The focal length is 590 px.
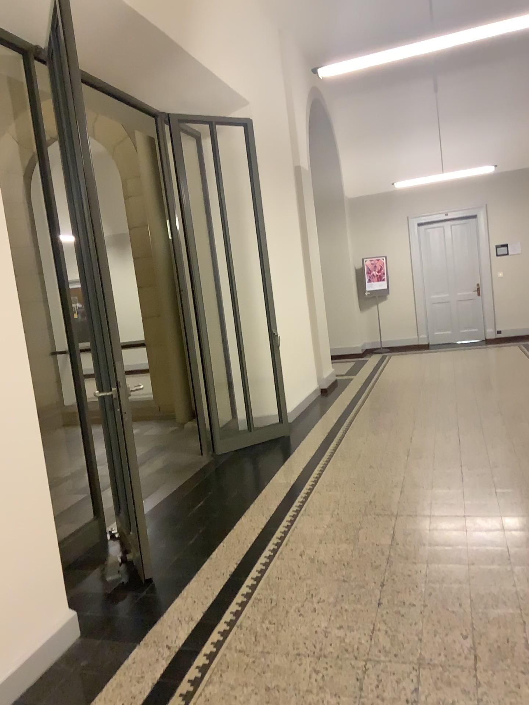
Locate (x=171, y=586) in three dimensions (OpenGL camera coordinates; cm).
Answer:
(-48, -126, -305)

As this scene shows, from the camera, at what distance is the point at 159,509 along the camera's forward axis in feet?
12.9

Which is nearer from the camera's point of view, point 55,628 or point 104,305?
point 55,628

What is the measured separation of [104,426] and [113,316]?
72 cm

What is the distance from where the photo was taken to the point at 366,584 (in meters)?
2.85

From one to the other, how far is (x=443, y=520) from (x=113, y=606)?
6.25 feet

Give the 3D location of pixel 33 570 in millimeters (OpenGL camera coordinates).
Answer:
(-981, -960, -2498)

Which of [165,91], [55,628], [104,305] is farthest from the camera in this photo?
[165,91]

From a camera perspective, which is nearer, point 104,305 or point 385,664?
point 385,664

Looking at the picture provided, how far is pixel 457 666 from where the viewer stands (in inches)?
86.8

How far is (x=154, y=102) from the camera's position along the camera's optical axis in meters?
4.75

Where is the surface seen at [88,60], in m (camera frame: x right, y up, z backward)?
(-1.20, 1.95, -4.02)

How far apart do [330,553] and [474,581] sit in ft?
2.51

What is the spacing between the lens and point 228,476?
15.3ft

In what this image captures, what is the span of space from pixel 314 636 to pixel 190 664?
20.8 inches

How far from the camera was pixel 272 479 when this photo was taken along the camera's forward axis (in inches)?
178

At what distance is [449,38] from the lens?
3.73 m

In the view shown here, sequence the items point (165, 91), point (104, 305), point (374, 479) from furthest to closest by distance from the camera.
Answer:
point (165, 91), point (374, 479), point (104, 305)

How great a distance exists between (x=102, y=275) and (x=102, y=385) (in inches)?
25.1

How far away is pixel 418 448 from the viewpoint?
4828 millimetres

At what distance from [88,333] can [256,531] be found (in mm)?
1601

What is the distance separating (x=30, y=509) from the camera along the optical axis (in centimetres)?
248
